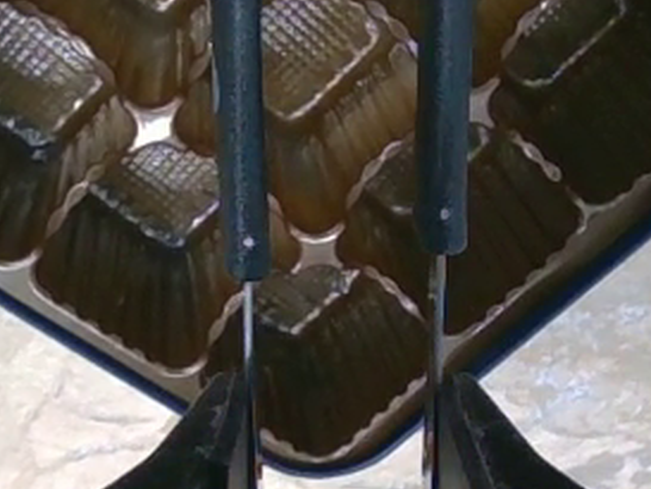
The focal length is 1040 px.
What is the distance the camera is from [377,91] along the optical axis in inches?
9.42

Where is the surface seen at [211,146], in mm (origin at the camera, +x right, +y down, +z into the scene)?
(-25, -21, 227)

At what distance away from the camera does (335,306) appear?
254 mm

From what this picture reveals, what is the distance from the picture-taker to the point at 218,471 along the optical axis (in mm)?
104

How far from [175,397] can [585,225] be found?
9.7 cm

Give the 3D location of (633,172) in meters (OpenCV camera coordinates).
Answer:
(0.066, -0.015, 0.222)

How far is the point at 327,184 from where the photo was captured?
0.236 meters

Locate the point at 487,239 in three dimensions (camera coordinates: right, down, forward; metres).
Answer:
(0.037, -0.001, 0.235)

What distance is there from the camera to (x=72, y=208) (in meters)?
0.229

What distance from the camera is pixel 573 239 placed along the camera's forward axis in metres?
0.225

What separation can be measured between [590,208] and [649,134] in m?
0.021

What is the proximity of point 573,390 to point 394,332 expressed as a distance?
0.095 meters

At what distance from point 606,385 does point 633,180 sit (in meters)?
0.114

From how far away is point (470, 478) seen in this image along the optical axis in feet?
0.333

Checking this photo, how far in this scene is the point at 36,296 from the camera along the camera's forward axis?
0.209 meters

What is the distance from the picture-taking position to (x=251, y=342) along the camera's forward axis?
24.0 centimetres
